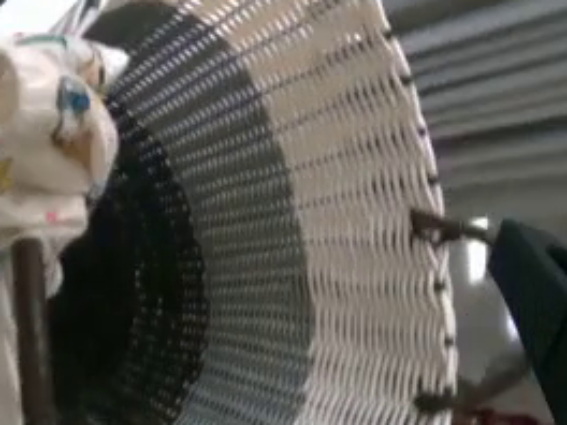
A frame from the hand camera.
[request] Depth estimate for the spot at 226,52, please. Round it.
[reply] 62 cm.
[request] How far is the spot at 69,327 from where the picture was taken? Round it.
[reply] 76 cm.
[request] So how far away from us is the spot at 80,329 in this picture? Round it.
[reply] 77 cm.
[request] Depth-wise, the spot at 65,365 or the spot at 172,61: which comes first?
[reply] The spot at 172,61.
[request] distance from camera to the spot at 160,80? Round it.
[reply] 65 cm.
